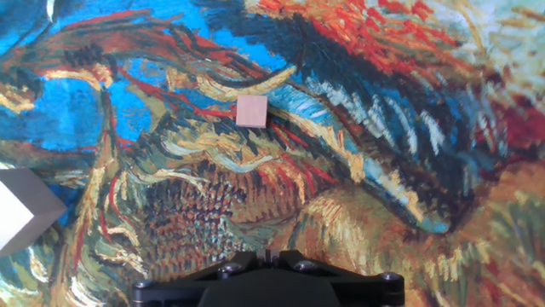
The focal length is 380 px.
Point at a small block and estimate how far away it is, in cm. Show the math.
Location: (252, 103)
Edge pixels: (251, 95), (251, 127)
Size in the image = 127 - 95 = 32 px
Physical size ≈ 3.1 cm
Distance = focal length × physical size / size in the image = 380 × 3.1 / 32 = 36.8 cm
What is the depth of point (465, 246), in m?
0.41
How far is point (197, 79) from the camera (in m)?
0.40
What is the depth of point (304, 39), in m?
0.41
